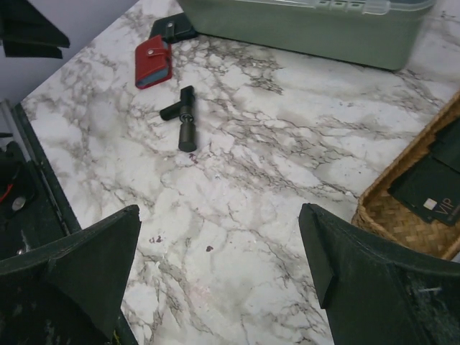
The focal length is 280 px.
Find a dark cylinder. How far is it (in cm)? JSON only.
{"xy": [187, 145], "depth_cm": 43.2}
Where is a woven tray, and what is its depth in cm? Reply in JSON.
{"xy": [381, 215], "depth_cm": 31.5}
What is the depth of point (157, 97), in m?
0.535
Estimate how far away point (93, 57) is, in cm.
68.0
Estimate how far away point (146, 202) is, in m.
0.432
